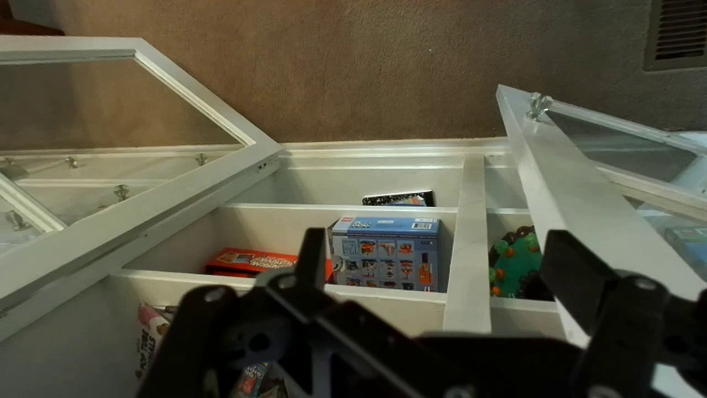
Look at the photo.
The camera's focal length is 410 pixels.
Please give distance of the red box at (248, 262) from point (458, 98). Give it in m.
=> 0.661 metres
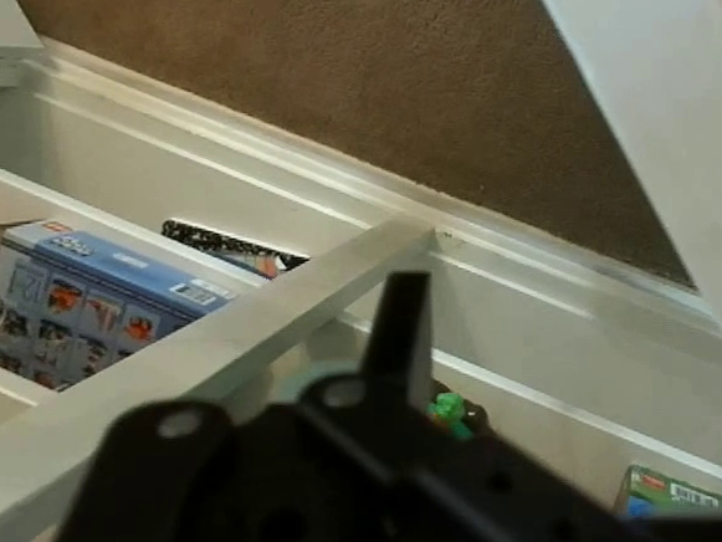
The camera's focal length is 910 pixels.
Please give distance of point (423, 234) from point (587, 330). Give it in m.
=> 0.220 metres
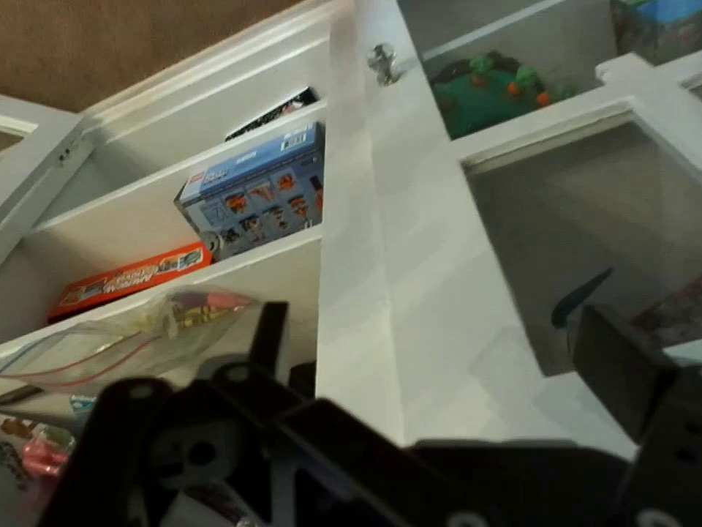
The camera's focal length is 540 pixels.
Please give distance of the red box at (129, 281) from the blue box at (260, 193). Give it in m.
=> 0.255 metres
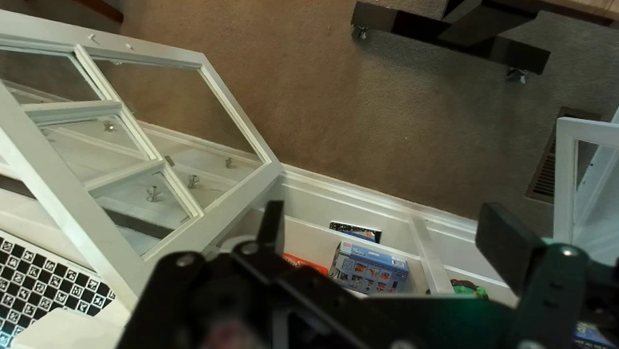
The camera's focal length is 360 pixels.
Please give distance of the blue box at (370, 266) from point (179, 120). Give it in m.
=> 0.965 metres
